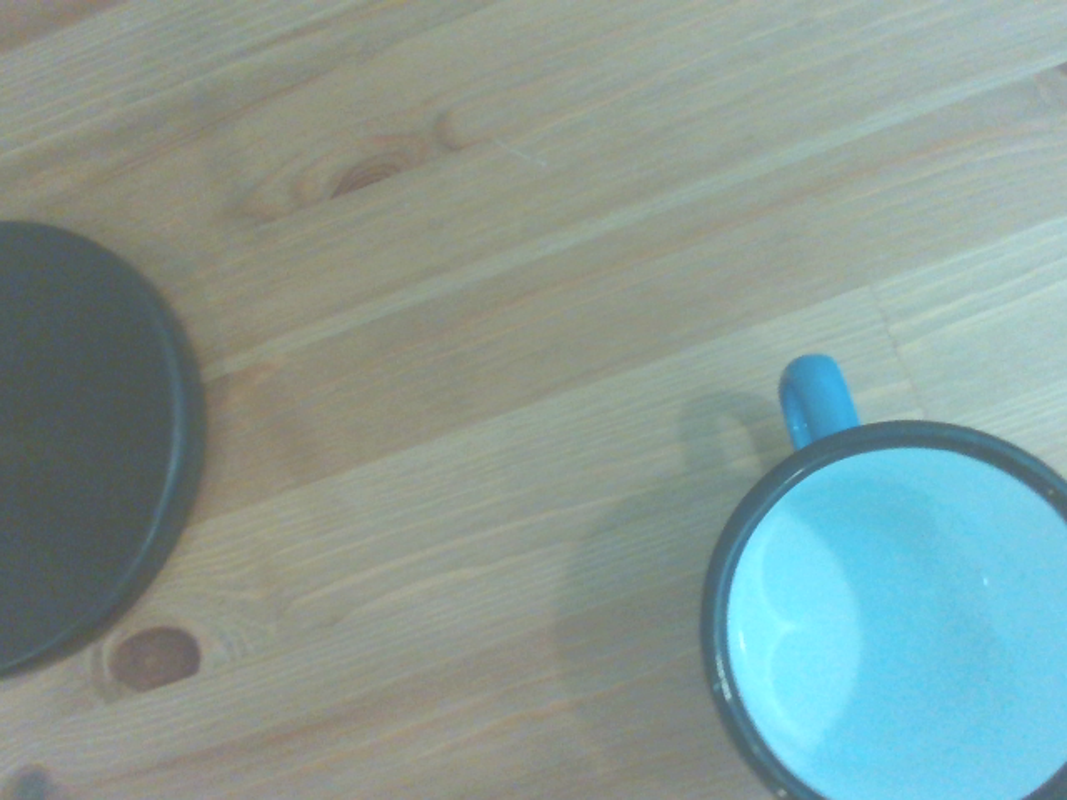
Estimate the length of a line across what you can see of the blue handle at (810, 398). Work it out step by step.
Real size: about 1.9 cm
Opposite edges: (782, 409), (846, 386)
Apparent size = sqrt((846 - 782)^2 + (409 - 386)^2) = 68 px
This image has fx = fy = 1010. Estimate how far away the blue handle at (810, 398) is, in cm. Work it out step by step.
Distance = focal length * real size / apparent size = 1010 * 1.9 / 68 = 28.2 cm
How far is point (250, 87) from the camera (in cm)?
36.5
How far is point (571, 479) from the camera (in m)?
0.320
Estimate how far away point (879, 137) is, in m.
0.326
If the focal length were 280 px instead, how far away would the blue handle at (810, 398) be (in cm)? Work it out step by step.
Distance = focal length * real size / apparent size = 280 * 1.9 / 68 = 7.8 cm
